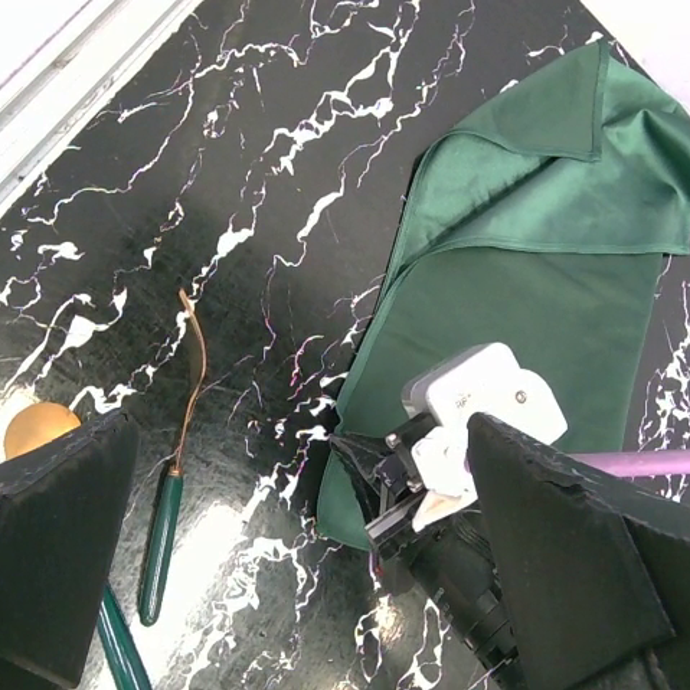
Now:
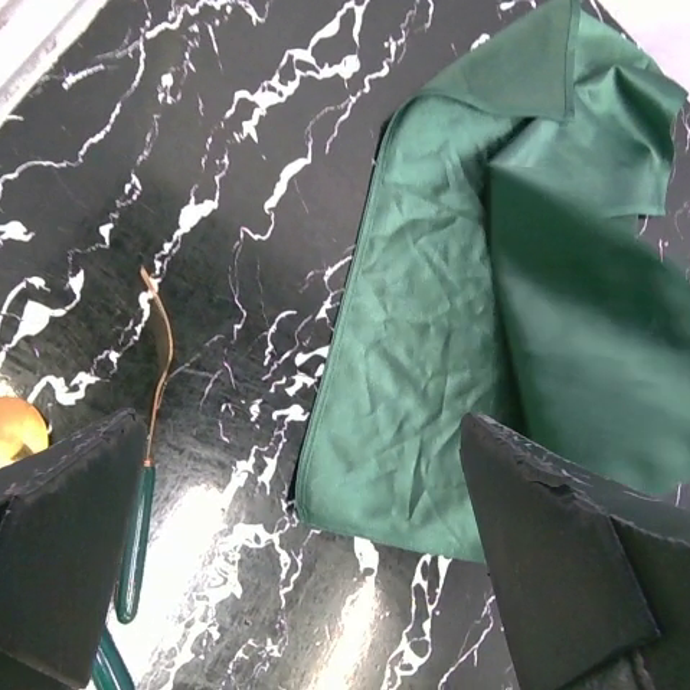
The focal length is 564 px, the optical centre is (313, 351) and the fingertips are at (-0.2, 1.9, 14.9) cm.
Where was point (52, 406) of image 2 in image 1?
[91, 415]
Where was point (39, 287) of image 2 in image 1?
[85, 303]
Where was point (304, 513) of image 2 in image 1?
[322, 530]
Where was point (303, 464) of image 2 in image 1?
[324, 482]
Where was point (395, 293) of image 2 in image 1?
[420, 320]
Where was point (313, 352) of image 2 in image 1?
[337, 375]
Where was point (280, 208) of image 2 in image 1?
[312, 237]
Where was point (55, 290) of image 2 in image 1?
[100, 306]
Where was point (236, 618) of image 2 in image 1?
[252, 629]
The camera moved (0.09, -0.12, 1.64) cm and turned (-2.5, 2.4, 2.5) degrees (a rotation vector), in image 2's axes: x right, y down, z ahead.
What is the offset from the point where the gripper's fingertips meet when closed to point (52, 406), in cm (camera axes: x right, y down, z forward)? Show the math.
Same point in image 1: (91, 415)
Lens distortion: small
With the camera's turn undone = (91, 415) rotated by (2.5, -2.4, -2.5) degrees = (67, 401)
Parallax in x = 67 − 52 = 15 px
Pixels from centre = 67 − 313 = -246 px
Depth = (focal length × move right − pixels from centre × move ahead) / parallax = (564 × 0.09 − (-246) × 1.64) / 15 = (50.76 − (-403.44)) / 15 = 454.2 / 15 = 30.3 cm
Right of the camera = (x − centre x) × depth / focal length = (52 − 313) × 30.3 / 564 = -14.0 cm
Down from the camera = (y − centre y) × depth / focal length = (406 − 351) × 30.3 / 564 = 3.0 cm
From the fingertips = (right, down, depth) − fingertips = (-14.0, 3.0, 30.3) − (-0.2, 1.9, 14.9) = (-13.8, 1.1, 15.4) cm
If I closed now, would that point be between the fingertips? no
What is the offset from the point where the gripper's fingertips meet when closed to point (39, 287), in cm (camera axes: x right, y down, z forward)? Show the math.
Same point in image 1: (85, 303)
Lens distortion: small, but the parallax is too slight for a reliable depth
Depth by eye ≈ 30.3 cm
Right of the camera = (x − centre x) × depth / focal length = (39 − 313) × 30.3 / 564 = -14.7 cm
Down from the camera = (y − centre y) × depth / focal length = (287 − 351) × 30.3 / 564 = -3.4 cm
From the fingertips = (right, down, depth) − fingertips = (-14.7, -3.4, 30.3) − (-0.2, 1.9, 14.9) = (-14.5, -5.3, 15.4) cm
If I closed now, would that point be between the fingertips? no
